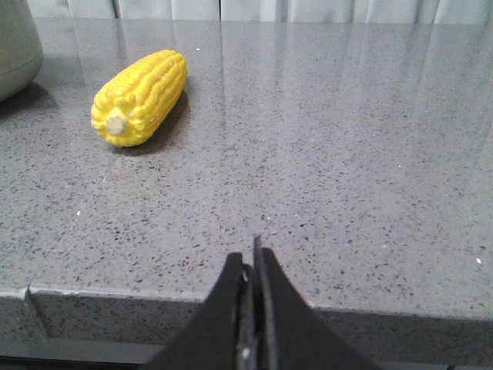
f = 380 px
Left of the end effector or right of it, where's the corn?
Left.
If the gripper moves 0.093 m in the direction it points, is it still short of the corn, or not?
Yes.
